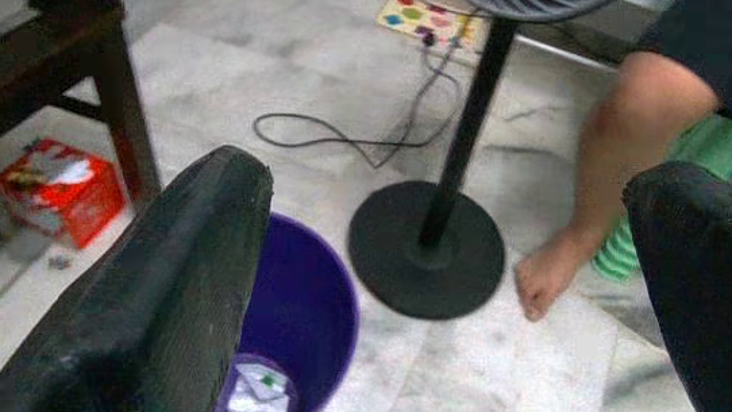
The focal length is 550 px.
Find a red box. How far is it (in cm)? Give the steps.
Location: (61, 189)
Opposite edges: (26, 153), (100, 227)
Apparent size = sqrt((100 - 26)**2 + (227 - 153)**2) = 105 px
True size ~ 15.9 cm
Depth = focal length * true size / apparent size = 550 * 15.9 / 105 = 83.3 cm
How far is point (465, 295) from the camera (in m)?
0.942
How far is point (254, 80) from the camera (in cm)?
124.1
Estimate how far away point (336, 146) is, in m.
1.152
